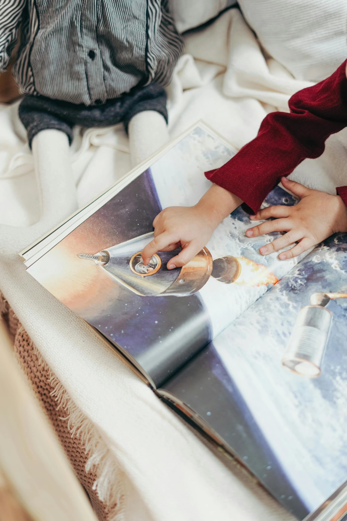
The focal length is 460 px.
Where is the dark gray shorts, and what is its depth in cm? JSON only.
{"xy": [89, 115], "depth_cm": 56.8}
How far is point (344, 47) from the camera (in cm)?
55.2
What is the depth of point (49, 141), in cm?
54.4
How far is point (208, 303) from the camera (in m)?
0.41
